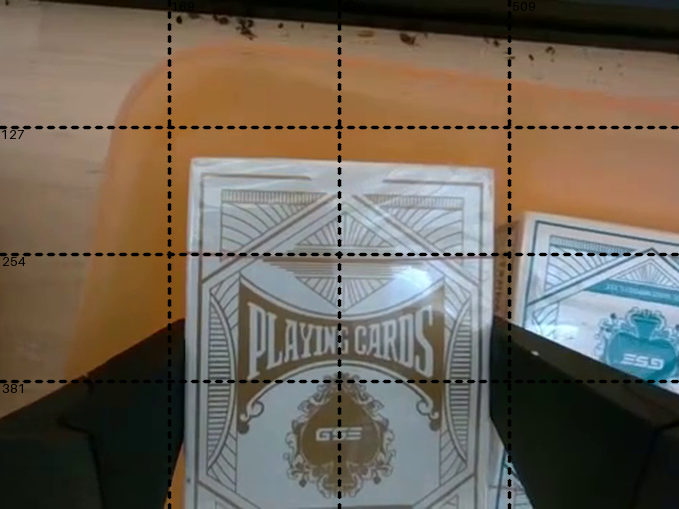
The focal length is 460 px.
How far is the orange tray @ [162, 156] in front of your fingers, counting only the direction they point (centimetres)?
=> 4.8 centimetres
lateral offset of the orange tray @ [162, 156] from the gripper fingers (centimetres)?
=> 5.0 centimetres to the left
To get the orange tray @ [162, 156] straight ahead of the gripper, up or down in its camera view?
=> Up
